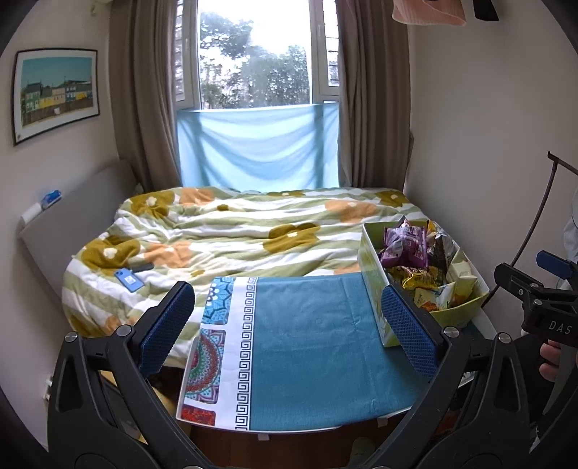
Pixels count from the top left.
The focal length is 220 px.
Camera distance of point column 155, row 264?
Roughly 33.7 in.
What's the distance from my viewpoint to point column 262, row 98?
Roughly 55.2 in.
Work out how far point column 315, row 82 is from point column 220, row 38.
Roughly 30.5 in.
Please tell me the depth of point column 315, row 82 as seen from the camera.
Roughly 53.4 in.
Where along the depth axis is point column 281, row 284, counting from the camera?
Roughly 22.0 in.
